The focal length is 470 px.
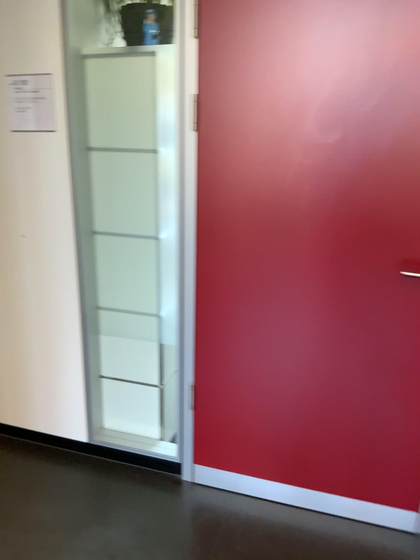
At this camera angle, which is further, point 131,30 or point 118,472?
point 118,472

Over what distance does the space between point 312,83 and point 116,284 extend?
3.76ft

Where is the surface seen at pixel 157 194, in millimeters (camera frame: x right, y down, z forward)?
(-212, -324, 1921)

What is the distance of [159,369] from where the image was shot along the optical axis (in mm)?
2182

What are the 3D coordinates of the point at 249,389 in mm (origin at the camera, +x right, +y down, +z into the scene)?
(163, 469, 1902)

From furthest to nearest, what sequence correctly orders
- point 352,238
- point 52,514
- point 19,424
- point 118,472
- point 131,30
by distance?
point 19,424 > point 118,472 > point 52,514 > point 131,30 > point 352,238

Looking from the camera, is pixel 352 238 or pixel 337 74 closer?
pixel 337 74

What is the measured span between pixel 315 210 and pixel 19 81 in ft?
4.13

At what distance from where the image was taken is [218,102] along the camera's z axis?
64.7 inches

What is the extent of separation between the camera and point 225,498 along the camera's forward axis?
6.54ft

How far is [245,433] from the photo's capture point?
1.96 m

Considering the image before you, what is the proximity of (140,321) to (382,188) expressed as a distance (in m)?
1.16

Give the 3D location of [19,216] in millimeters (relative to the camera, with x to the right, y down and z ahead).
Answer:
(-815, -246, 2016)

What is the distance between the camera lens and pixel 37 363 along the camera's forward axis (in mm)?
2217

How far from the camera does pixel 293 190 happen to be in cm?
165

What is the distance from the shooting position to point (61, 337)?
2133 mm

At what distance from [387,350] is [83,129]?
147cm

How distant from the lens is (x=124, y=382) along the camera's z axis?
2207 millimetres

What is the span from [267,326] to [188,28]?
110cm

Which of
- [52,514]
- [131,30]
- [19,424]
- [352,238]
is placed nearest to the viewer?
[352,238]

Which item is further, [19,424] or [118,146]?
[19,424]

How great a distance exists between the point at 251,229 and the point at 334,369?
0.61 metres

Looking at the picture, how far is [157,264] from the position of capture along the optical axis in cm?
202
